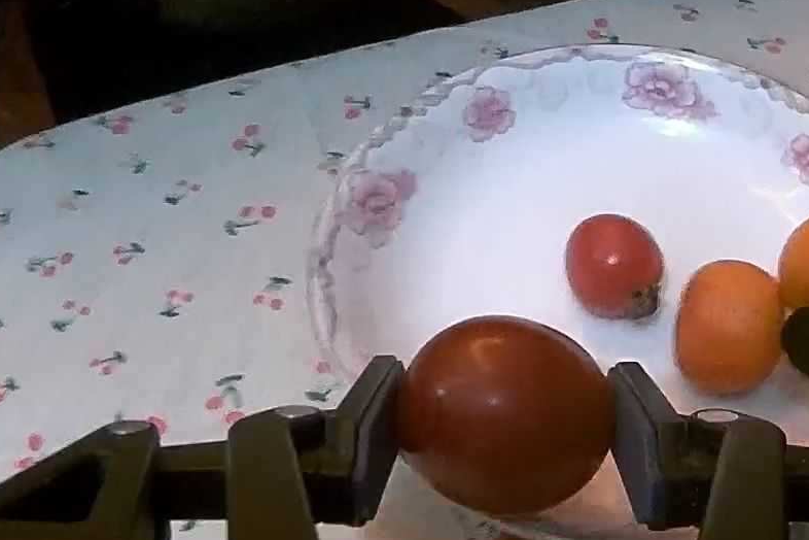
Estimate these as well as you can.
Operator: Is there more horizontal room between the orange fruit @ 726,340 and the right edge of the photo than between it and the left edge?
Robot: no
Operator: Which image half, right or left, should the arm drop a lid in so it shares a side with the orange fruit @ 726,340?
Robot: right
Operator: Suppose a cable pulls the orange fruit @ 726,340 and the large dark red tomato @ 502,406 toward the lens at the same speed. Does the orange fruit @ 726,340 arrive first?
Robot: no
